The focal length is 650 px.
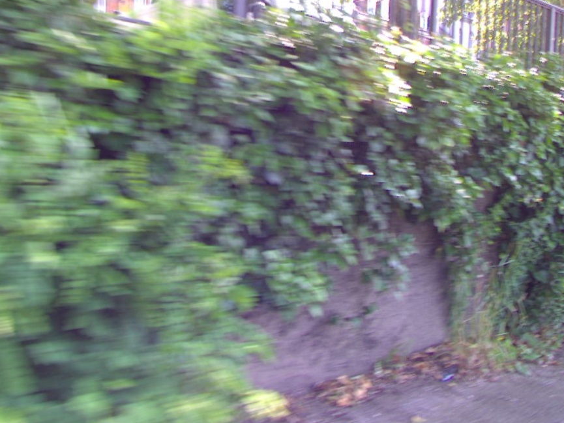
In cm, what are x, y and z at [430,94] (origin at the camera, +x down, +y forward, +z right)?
(-62, 358, 81)

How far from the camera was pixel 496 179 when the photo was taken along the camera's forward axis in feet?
14.8

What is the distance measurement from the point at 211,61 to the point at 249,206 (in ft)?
2.14

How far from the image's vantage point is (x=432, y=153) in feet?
13.0

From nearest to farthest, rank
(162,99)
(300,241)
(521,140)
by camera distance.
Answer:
(162,99) < (300,241) < (521,140)

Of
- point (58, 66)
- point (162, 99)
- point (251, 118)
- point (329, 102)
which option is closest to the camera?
point (58, 66)

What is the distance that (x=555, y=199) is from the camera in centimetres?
522

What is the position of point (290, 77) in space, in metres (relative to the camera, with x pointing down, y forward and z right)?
(-0.60, 2.98, 0.04)

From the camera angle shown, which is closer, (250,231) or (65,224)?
(65,224)

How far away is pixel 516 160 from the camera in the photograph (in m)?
4.64

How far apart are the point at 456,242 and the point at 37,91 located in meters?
3.40

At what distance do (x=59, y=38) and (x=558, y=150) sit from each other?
164 inches

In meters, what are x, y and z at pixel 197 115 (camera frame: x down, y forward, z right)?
(-0.39, 2.65, -0.35)

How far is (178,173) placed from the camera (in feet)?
8.40

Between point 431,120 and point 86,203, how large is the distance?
211 cm

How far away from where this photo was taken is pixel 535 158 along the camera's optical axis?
15.8 ft

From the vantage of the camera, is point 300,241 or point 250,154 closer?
point 250,154

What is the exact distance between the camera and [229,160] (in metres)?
2.93

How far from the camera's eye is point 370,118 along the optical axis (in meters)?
3.54

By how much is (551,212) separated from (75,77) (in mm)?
3969

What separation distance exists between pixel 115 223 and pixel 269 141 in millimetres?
921

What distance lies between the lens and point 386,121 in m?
3.60

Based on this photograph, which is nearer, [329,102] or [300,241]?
[329,102]
